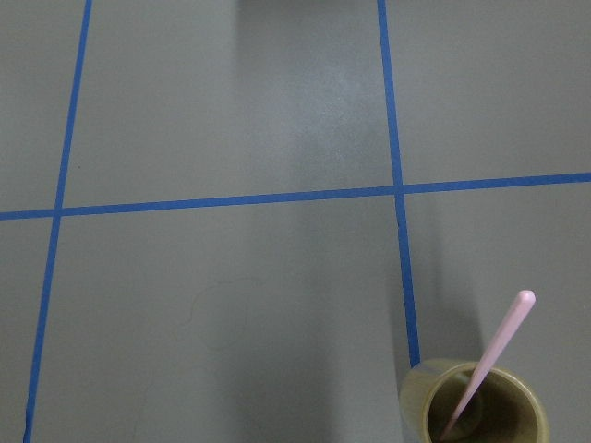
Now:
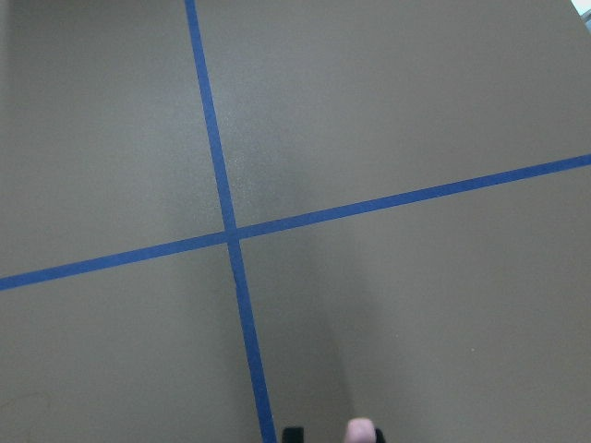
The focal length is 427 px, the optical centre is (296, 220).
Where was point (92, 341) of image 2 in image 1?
[292, 250]
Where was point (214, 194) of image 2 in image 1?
[388, 156]
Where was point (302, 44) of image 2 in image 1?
[473, 39]
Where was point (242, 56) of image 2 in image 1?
[420, 46]
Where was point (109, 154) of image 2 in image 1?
[310, 116]
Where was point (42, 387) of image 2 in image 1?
[256, 274]
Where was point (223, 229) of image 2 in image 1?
[392, 184]
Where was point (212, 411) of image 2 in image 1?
[373, 312]
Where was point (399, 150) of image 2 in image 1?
[546, 140]
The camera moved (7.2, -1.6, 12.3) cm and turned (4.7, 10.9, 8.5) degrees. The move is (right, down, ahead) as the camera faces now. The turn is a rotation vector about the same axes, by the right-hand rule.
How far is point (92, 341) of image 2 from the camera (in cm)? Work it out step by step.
In image 1: (292, 250)
Lens distortion: small
With the camera's turn undone = (292, 250) rotated by (-4.7, -10.9, -8.5) degrees = (217, 293)
Disparity in x = 217 − 92 = 125 px
Pixels from centre = 217 − 296 = -79 px
Depth = (focal length × move right − pixels from centre × move ahead) / disparity = (427 × 7.2 − (-79) × 12.3) / 125 = (3074.4 − (-971.7)) / 125 = 4046.1 / 125 = 32.4 cm
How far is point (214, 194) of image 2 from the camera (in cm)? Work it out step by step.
In image 1: (388, 156)
Lens distortion: small
With the camera's turn undone = (388, 156) rotated by (-4.7, -10.9, -8.5) degrees = (298, 186)
Disparity in x = 298 − 214 = 84 px
Pixels from centre = 298 − 296 = 2 px
Depth = (focal length × move right − pixels from centre × move ahead) / disparity = (427 × 7.2 − 2 × 12.3) / 84 = (3074.4 − 24.6) / 84 = 3049.8 / 84 = 36.3 cm
